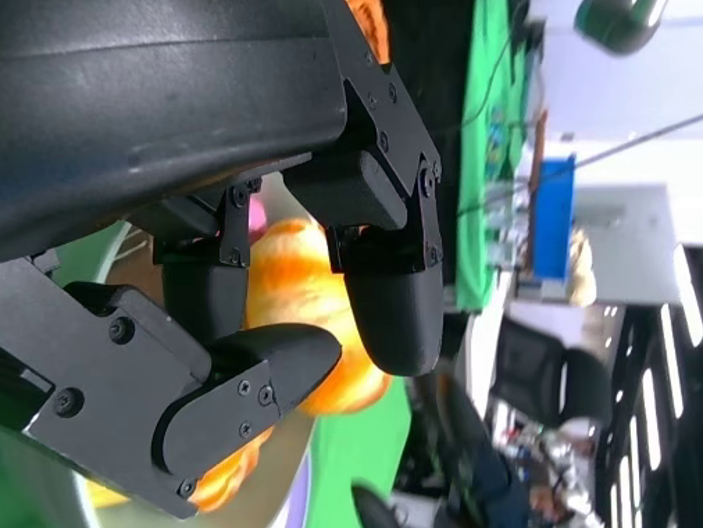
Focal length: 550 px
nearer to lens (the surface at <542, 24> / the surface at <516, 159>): The surface at <516, 159>.
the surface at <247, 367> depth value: 0.1 m.
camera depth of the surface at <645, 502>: 4.8 m.
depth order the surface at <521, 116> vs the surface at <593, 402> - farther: The surface at <593, 402>.
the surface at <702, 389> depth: 5.0 m.
